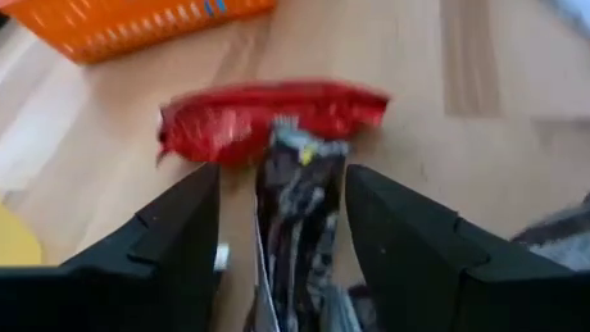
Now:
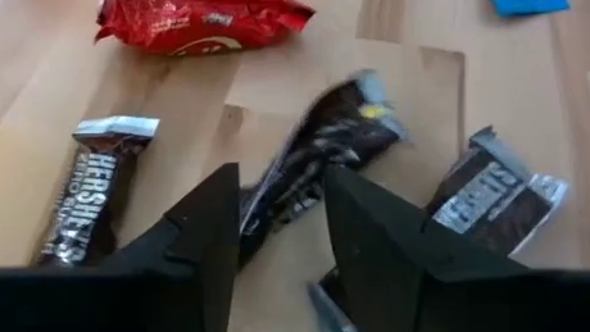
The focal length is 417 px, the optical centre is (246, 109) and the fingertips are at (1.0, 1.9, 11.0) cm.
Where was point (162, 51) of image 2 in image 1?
[229, 164]
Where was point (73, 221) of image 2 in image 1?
out of view
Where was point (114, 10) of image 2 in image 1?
[174, 128]
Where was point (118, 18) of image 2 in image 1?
[178, 136]
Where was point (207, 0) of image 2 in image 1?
[268, 104]
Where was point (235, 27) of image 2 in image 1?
[304, 129]
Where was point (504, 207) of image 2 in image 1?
out of view
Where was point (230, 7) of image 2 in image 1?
[294, 108]
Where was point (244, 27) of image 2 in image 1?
[313, 127]
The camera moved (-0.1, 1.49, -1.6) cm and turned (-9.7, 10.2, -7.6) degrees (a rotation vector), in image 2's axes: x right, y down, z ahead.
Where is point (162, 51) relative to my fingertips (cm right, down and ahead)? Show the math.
Same point in image 1: (229, 164)
Lens distortion: small
With the camera's turn undone = (229, 164) rotated by (9.7, -10.2, 7.6) degrees = (151, 86)
Disparity in y = 86 − 51 = 35 px
Pixels from centre = 86 − 109 = -23 px
Depth = (focal length × move down − pixels from centre × move ahead) / disparity = (417 × 1.49 − (-23) × (-1.6)) / 35 = (621.33 − 36.8) / 35 = 584.53 / 35 = 16.7 cm
Right of the camera = (x − centre x) × depth / focal length = (162 − 246) × 16.7 / 417 = -3.4 cm
Down from the camera = (y − centre y) × depth / focal length = (51 − 109) × 16.7 / 417 = -2.3 cm
Offset = (right, down, depth) − fingertips = (-3.4, -2.3, 16.7) − (1.0, 1.9, 11.0) = (-4.4, -4.2, 5.7) cm
Between the fingers? no
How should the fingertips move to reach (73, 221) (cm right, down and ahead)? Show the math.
Same point in image 1: out of view, so can't triangulate
Estimated depth ≈ 12.8 cm
Right of the camera = (x − centre x) × depth / focal length = (73 − 246) × 12.8 / 417 = -5.3 cm
Down from the camera = (y − centre y) × depth / focal length = (221 − 109) × 12.8 / 417 = 3.4 cm
Offset = (right, down, depth) − fingertips = (-5.3, 3.4, 12.8) − (1.0, 1.9, 11.0) = (-6.3, 1.5, 1.8) cm
Between the fingers? no
